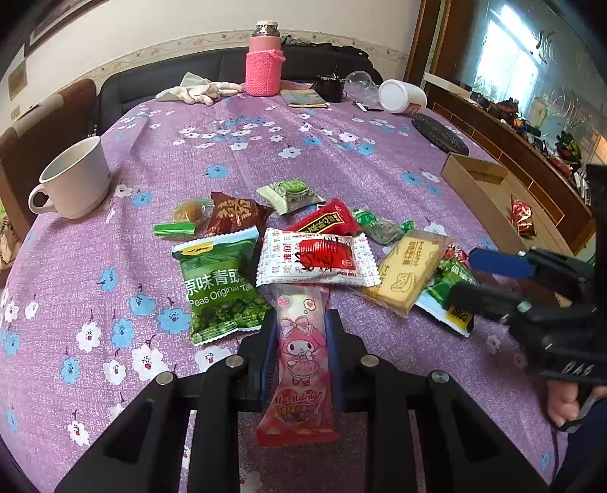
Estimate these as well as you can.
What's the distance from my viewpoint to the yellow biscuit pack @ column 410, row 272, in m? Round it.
0.15 m
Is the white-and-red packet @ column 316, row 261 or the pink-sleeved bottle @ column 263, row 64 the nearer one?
the white-and-red packet
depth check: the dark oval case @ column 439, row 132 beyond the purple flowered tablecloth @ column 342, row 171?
yes
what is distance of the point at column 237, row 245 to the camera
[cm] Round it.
13 cm
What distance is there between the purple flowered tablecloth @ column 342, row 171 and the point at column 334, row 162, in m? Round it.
0.02 m
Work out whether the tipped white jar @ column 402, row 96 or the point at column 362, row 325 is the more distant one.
the tipped white jar @ column 402, row 96
